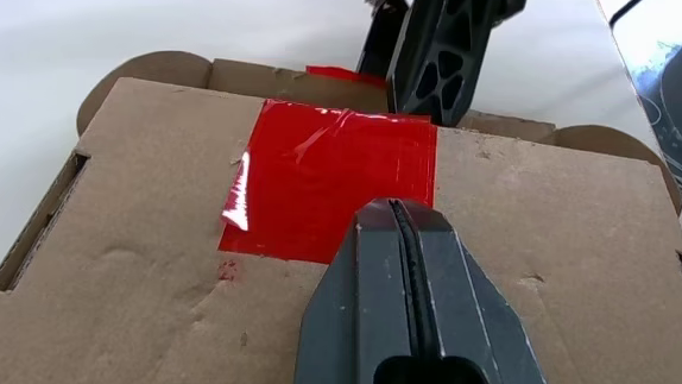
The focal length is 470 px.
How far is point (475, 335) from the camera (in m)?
0.06
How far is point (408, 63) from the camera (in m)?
0.13
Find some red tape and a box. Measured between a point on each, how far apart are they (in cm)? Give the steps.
Red tape: pixel (315, 163), depth ≈ 10.5 cm
Box: pixel (138, 344), depth ≈ 7.9 cm
Difference in the image plane ≈ 4.2 cm
Depth difference = 10.5 - 7.9 = 2.6 cm
Distance = √(difference in the image plane² + depth difference²) = √(4.2² + 2.6²) = 4.9 cm
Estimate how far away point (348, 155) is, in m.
0.11
